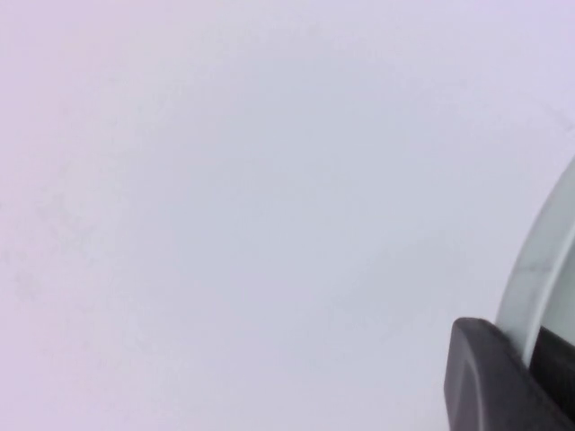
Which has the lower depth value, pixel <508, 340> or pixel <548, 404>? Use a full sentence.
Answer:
In this photo, of pixel <508, 340> and pixel <548, 404>, the one closer to the camera is pixel <548, 404>.
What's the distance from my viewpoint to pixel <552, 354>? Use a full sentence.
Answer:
The estimated depth of pixel <552, 354> from the camera is 3.7 inches.
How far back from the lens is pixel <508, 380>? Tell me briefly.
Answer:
The photo places pixel <508, 380> at a depth of 3.3 inches.
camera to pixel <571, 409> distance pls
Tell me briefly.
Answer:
The z-distance from the camera to pixel <571, 409> is 3.4 inches.
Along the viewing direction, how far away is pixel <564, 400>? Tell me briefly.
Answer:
Looking through the camera, pixel <564, 400> is about 3.4 inches away.
